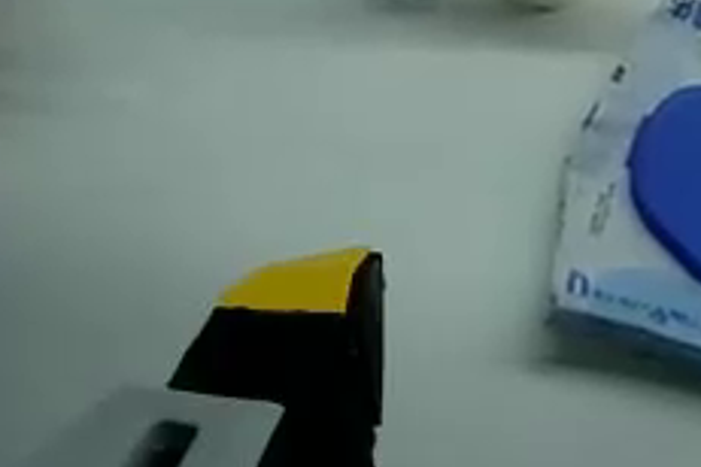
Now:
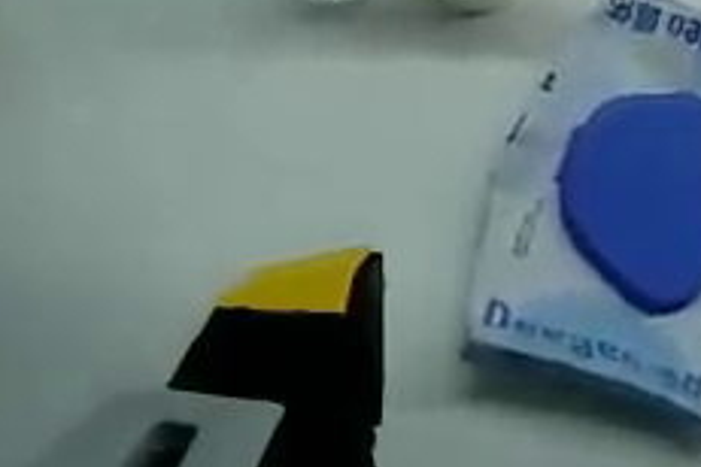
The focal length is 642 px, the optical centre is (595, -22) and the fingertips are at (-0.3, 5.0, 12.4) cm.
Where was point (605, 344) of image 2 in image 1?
[677, 312]
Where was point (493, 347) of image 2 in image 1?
[576, 312]
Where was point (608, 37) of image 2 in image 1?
[672, 34]
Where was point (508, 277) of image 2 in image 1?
[585, 251]
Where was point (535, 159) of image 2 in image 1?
[608, 144]
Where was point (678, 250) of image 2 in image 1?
out of view
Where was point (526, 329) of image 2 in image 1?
[604, 297]
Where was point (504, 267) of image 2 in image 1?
[582, 242]
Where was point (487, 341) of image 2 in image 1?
[570, 307]
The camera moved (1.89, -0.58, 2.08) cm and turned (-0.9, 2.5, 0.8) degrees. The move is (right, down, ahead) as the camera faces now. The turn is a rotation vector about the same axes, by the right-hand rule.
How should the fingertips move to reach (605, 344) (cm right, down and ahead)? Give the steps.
Match in image 1: (677, 312)
Lens distortion: too large to triangulate
Depth by eye ≈ 19.2 cm
Right of the camera ≈ 0.3 cm
Down from the camera ≈ 12.4 cm
From the fingertips = (right, down, depth) - fingertips = (0.3, 12.4, 19.2) - (-0.3, 5.0, 12.4) = (0.6, 7.4, 6.8) cm
Between the fingers? no
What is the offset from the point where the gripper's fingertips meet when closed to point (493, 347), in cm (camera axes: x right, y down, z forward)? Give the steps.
Match in image 1: (576, 312)
Lens distortion: too large to triangulate
Depth by eye ≈ 17.5 cm
Right of the camera ≈ -3.2 cm
Down from the camera ≈ 11.5 cm
From the fingertips = (right, down, depth) - fingertips = (-3.2, 11.5, 17.5) - (-0.3, 5.0, 12.4) = (-2.9, 6.5, 5.1) cm
Between the fingers? no
